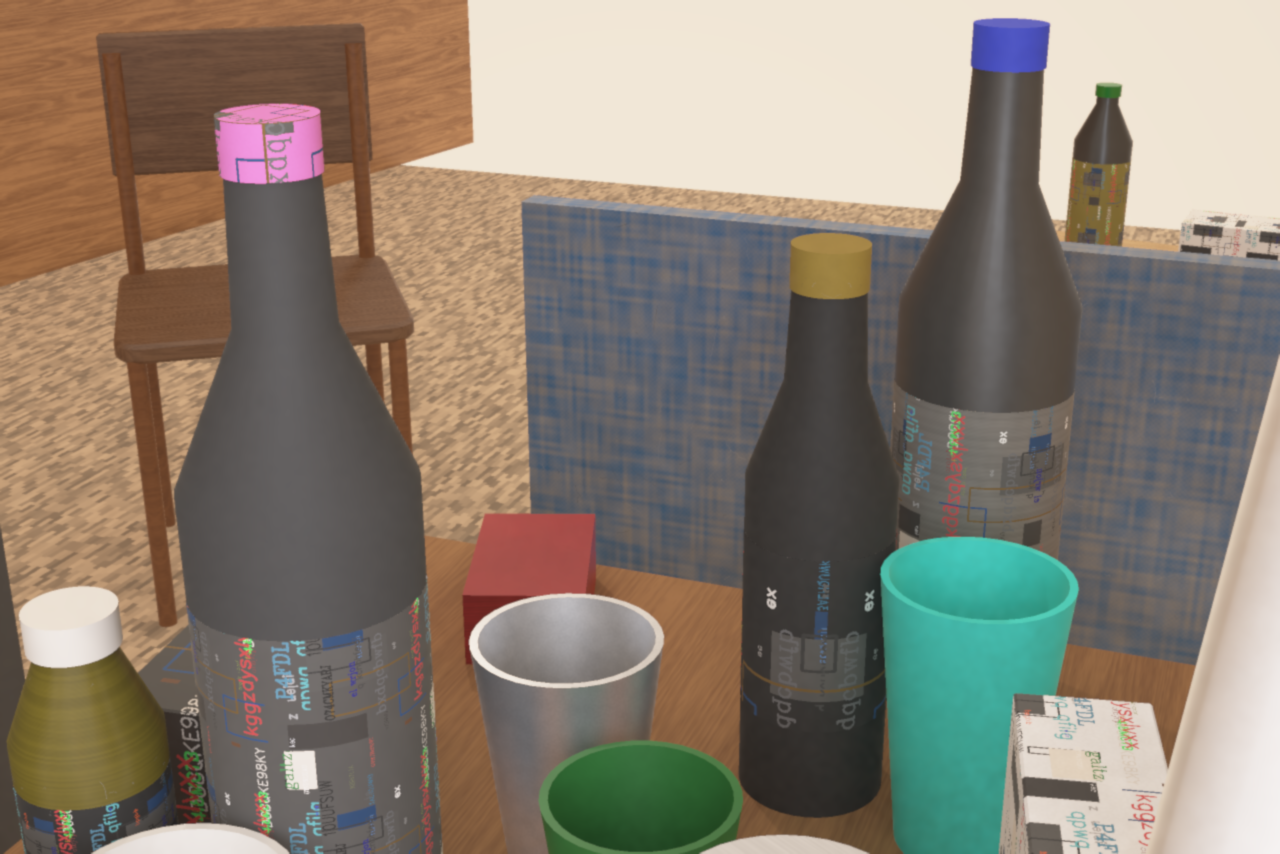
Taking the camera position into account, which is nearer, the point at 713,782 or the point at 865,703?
the point at 713,782

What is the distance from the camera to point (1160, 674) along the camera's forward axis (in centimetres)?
76.4

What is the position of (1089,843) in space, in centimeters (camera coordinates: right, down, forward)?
(11.0, 10.2, 39.7)

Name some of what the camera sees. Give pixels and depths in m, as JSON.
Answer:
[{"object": "cup", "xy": [964, 679], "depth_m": 0.583}]

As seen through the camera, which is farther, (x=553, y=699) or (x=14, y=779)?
(x=553, y=699)

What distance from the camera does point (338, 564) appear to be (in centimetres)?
48.3

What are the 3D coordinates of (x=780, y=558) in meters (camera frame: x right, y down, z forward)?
(0.054, 0.050, 0.622)

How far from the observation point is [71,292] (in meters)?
4.211

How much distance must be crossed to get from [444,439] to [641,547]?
7.179 ft

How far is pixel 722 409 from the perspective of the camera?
1038 mm

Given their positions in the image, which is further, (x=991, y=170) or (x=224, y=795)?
(x=991, y=170)

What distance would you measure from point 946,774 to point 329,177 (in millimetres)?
4945

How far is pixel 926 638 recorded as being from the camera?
584 millimetres

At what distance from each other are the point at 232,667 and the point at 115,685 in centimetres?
4.9

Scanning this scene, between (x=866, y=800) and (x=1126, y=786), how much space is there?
0.255 meters

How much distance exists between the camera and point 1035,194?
0.659 metres

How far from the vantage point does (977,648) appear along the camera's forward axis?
576 mm

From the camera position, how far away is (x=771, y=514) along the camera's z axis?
61.9 cm
